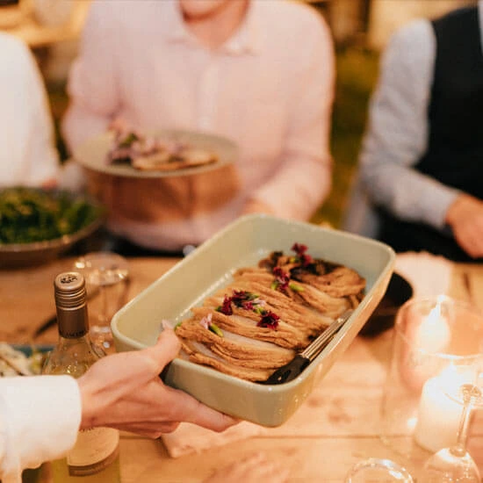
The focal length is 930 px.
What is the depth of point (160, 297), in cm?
101.5
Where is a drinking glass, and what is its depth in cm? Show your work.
Pixel: (104, 291)
Edges: (104, 252), (104, 350)
Apparent span = 350 - 252 = 98 px
True span ≈ 12.5 cm
Depth = focal length * true span / apparent span = 930 * 12.5 / 98 = 118.6 cm
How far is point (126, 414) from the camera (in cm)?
89.1
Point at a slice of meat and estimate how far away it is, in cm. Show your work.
Pixel: (252, 329)
Edges: (191, 309), (308, 342)
Apparent span = sqrt((308 - 191)^2 + (342 - 309)^2) = 122 px
True span ≈ 12.6 cm
Depth = focal length * true span / apparent span = 930 * 12.6 / 122 = 96.0 cm
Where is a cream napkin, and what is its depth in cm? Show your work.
Pixel: (205, 437)
Edges: (164, 443), (265, 428)
Apparent span = sqrt((265 - 164)^2 + (443 - 428)^2) = 102 px
True span ≈ 11.0 cm
Depth = focal length * true span / apparent span = 930 * 11.0 / 102 = 100.3 cm
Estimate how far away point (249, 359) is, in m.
0.930
